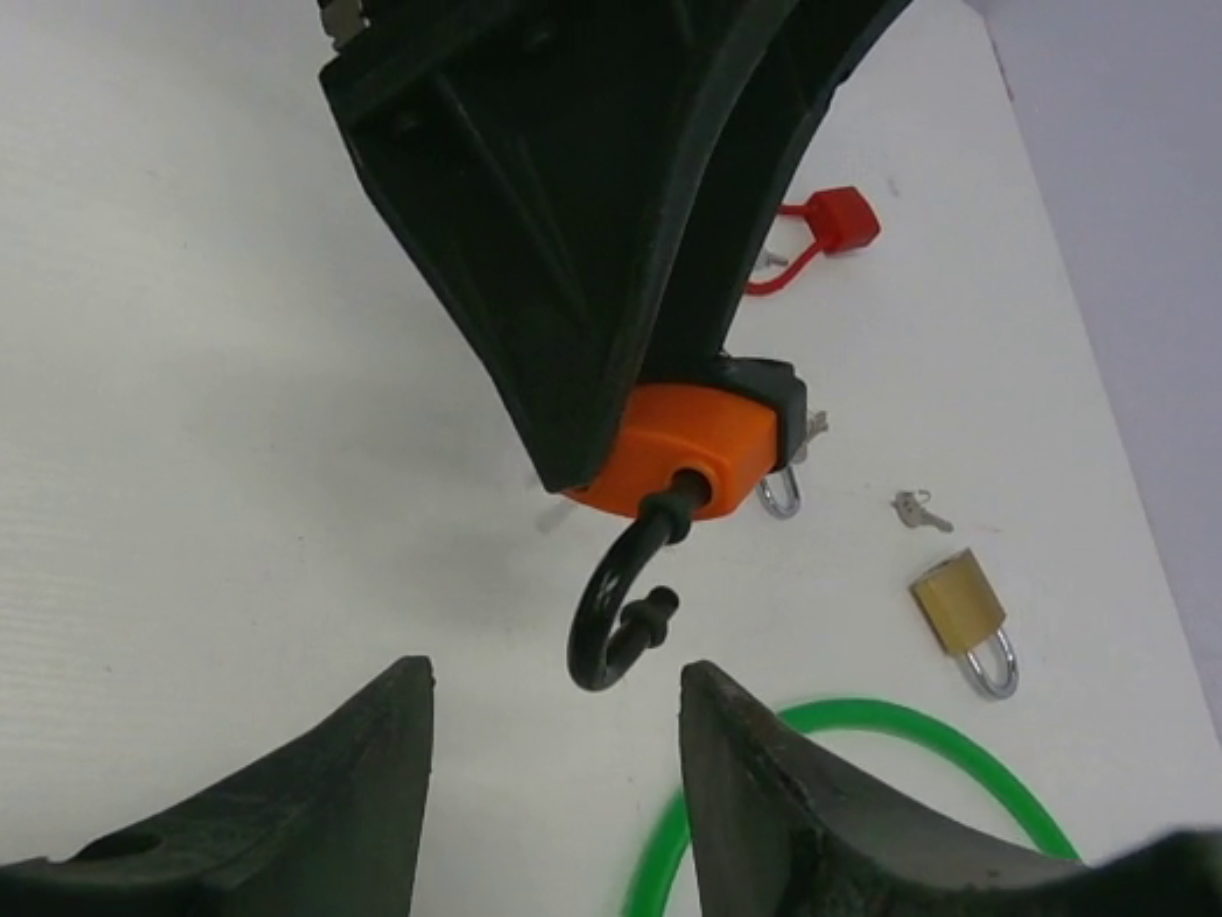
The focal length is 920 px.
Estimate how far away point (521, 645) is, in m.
0.311
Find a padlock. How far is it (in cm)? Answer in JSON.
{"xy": [961, 607], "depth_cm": 43.3}
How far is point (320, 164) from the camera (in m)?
0.337
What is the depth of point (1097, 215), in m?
0.672
